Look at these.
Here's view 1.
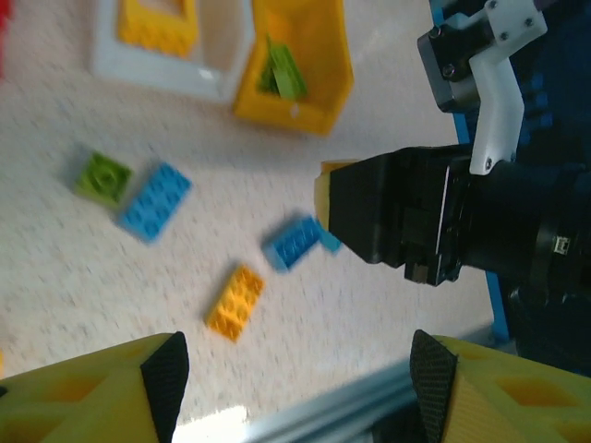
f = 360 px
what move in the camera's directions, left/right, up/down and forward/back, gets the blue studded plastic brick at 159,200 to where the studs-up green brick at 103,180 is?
Left 0.033 metres / up 0.014 metres / back 0.024 metres
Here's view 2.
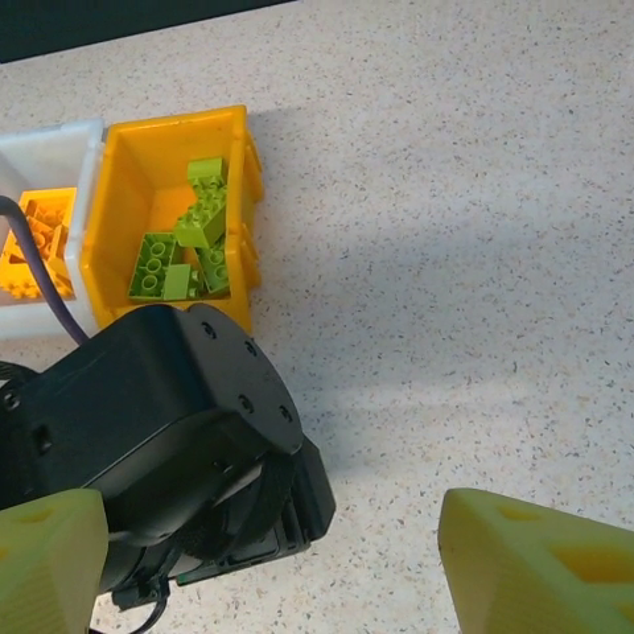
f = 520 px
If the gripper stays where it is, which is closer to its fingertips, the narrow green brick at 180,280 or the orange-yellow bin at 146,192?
The narrow green brick
